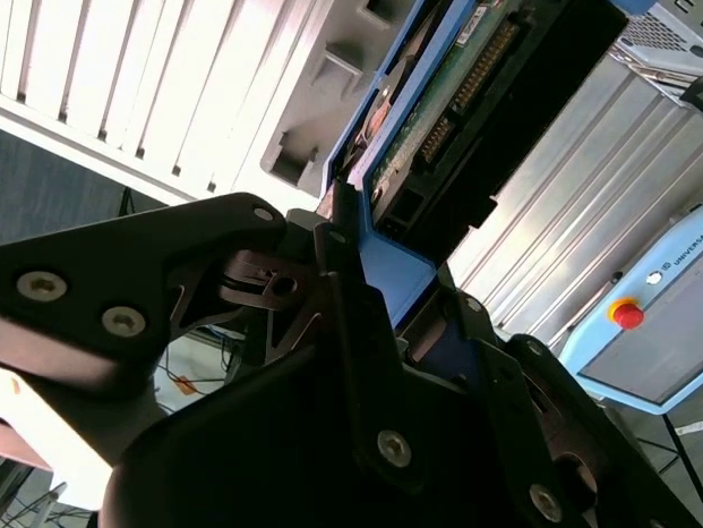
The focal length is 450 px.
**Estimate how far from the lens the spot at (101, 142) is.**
461 mm

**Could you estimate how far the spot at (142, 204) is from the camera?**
1364 mm

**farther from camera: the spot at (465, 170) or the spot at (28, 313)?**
the spot at (465, 170)

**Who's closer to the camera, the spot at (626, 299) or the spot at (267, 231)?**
the spot at (267, 231)

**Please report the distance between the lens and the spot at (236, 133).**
458 mm

